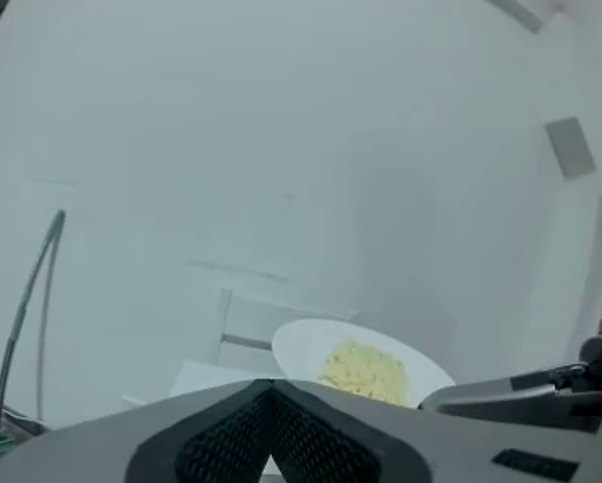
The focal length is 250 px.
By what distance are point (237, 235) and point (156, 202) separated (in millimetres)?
226

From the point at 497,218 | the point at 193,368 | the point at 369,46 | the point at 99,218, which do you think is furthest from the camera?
the point at 497,218

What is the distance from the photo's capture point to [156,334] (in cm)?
58.5

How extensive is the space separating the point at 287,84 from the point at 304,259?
453 millimetres

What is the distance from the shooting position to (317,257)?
2.096ft

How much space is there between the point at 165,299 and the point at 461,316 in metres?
0.867

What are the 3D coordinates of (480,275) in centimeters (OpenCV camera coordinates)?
(56.3, 9.9, 71.9)

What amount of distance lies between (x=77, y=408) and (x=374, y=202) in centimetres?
113.3

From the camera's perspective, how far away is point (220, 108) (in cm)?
58.4

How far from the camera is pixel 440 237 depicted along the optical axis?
68.8 cm

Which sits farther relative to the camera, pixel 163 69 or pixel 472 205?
pixel 472 205

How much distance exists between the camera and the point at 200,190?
1.931 ft

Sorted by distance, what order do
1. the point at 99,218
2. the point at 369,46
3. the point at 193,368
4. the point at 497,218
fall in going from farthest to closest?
the point at 497,218 → the point at 369,46 → the point at 99,218 → the point at 193,368

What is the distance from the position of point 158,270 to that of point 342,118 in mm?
619

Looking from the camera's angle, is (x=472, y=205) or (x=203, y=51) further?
(x=472, y=205)

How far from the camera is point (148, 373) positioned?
1.917 ft

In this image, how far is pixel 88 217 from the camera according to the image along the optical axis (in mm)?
543

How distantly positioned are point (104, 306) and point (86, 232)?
213 mm

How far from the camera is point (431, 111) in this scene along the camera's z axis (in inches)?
26.23

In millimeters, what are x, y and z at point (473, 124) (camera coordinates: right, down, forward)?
(539, -361, 690)

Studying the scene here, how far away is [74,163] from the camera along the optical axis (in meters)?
0.529

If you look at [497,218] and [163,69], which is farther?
[497,218]

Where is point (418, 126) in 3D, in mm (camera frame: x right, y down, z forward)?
(332, -320, 662)
